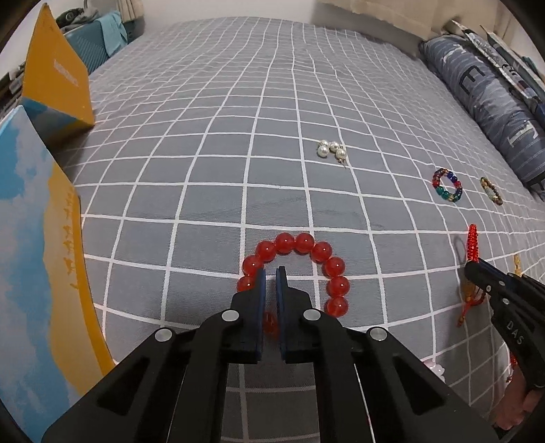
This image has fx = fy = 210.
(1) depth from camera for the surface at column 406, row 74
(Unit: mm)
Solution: I'd estimate 542 mm.
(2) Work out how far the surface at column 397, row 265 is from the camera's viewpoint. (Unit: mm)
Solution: The depth is 144 mm.
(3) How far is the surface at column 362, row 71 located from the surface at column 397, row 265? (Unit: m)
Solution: They're about 0.576 m apart.
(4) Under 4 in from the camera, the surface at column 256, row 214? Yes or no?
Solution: No
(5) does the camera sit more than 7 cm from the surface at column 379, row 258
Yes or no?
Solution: Yes
